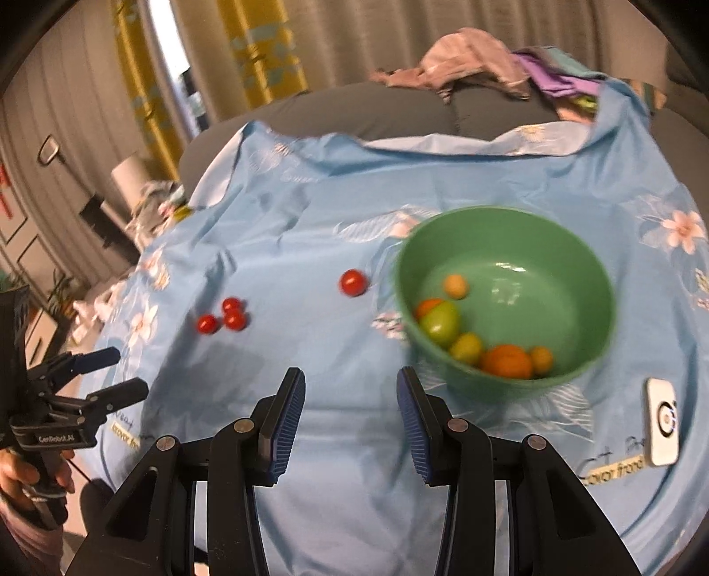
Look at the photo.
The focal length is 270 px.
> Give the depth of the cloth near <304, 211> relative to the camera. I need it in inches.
18.6 inches.
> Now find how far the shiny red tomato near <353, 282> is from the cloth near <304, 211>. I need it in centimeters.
24.0 centimeters.
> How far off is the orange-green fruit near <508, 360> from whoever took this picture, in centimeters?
18.6 centimeters.
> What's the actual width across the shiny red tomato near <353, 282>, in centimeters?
3.1 centimeters.
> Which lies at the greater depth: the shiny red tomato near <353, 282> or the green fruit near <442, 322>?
The shiny red tomato.
